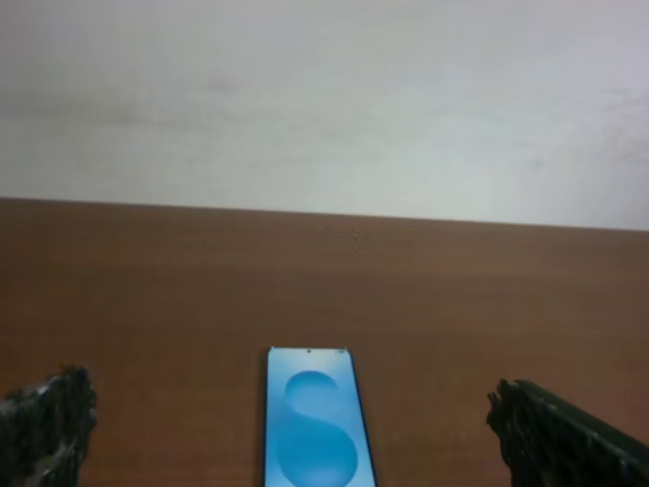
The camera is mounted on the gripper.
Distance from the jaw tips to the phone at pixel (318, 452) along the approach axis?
Moving straight along its axis, the tool tip reaches the level of the phone at pixel (318, 452) after 13.8 centimeters.

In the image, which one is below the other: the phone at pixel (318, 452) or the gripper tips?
The phone at pixel (318, 452) appears below the gripper tips in the image.

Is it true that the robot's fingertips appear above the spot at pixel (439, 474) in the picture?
Yes.

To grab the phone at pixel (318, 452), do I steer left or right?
From the hand's current position, the phone at pixel (318, 452) is to the right.

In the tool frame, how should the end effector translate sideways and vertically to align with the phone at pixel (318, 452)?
To center the phone at pixel (318, 452) on the tool axis, the gripper moves 1.2 centimeters to the right and 19.1 centimeters down.

